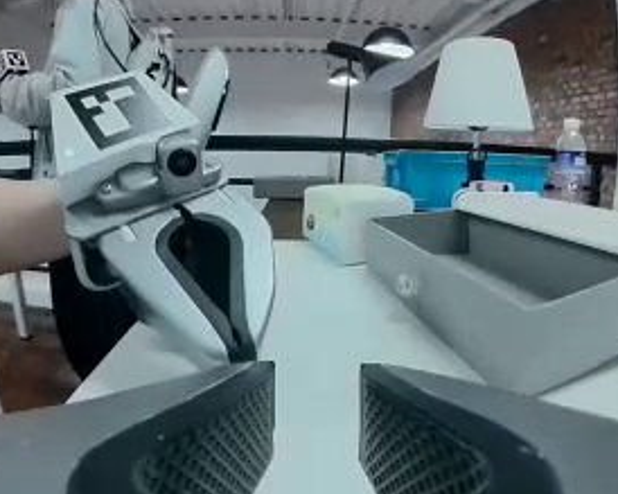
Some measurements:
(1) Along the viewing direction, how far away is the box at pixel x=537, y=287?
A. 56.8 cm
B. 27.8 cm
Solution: B
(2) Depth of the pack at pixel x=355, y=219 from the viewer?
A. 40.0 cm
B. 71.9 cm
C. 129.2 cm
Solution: A
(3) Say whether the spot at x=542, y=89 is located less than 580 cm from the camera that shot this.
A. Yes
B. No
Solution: A
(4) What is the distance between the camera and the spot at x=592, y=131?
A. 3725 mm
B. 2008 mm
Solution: B
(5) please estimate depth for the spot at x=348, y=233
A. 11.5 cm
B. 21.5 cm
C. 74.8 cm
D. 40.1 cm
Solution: D
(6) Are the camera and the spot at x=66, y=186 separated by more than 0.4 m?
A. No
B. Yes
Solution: A
